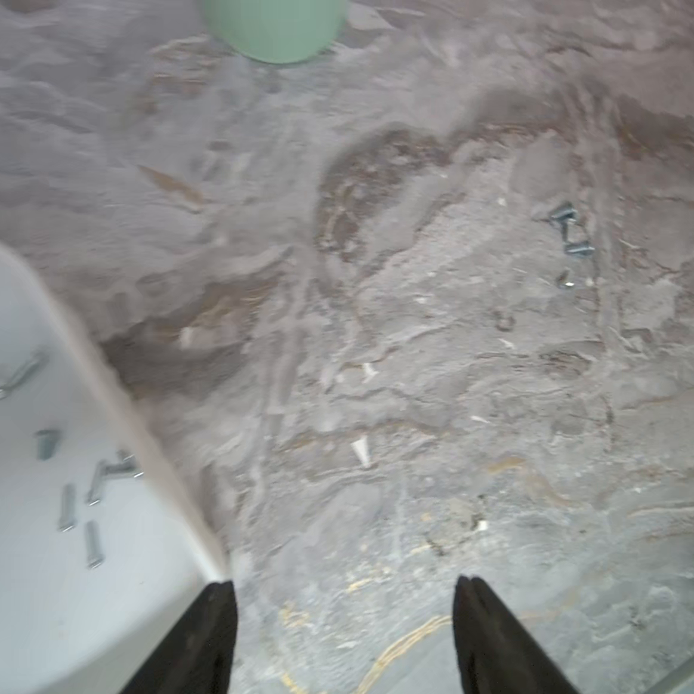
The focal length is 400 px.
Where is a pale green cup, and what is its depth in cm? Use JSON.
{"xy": [277, 31], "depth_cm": 25.3}
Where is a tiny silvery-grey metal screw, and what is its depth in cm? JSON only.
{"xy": [89, 526], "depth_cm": 23.1}
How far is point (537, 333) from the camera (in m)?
0.281
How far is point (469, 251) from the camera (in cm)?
28.1
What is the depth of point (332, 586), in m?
0.247
